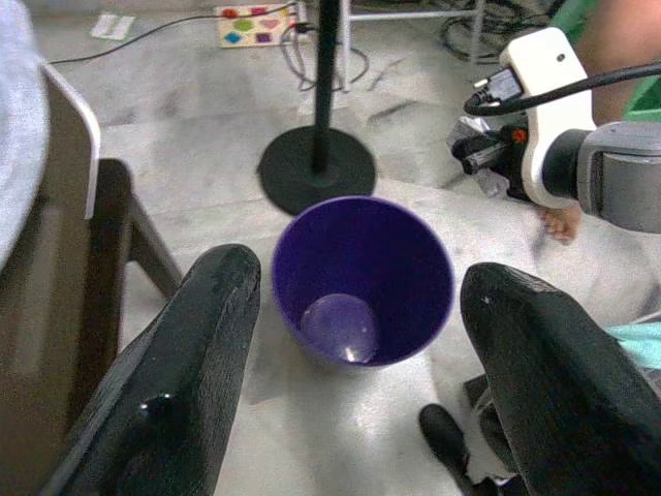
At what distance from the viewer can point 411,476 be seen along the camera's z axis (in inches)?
29.80

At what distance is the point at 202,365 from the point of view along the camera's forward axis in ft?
0.20

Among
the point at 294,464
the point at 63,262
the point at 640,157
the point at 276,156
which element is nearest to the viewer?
the point at 640,157

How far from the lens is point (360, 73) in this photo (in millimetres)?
1210

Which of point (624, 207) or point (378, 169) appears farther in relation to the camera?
point (378, 169)

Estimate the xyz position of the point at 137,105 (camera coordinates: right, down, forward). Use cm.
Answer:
(-49.6, -36.2, 105.0)

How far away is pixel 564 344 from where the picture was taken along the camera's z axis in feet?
0.21

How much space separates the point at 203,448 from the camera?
0.07 meters

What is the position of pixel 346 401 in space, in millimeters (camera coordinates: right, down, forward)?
(23, 292, 804)

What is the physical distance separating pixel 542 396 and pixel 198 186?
0.98 meters

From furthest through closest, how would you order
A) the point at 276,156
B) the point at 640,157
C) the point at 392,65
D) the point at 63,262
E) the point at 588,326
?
the point at 392,65
the point at 276,156
the point at 63,262
the point at 640,157
the point at 588,326

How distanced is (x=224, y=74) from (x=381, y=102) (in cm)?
43.5

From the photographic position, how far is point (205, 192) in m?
0.97

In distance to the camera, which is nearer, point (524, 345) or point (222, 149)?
point (524, 345)

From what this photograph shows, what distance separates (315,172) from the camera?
100.2 cm

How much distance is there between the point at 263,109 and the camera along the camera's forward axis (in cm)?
109.2

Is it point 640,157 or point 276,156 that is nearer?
point 640,157

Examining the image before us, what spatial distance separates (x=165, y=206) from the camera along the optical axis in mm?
941

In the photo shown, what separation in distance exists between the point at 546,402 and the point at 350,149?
102.0 centimetres

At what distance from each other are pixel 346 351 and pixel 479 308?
76.2 cm

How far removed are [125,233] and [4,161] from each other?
244mm

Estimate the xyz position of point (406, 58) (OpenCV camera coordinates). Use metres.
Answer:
(0.217, -0.578, 1.264)

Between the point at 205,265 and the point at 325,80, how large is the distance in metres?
0.80
